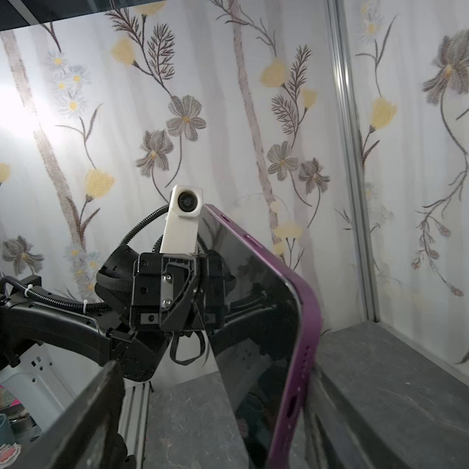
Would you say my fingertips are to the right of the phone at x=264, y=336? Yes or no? no
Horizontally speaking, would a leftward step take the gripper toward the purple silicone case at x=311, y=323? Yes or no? no
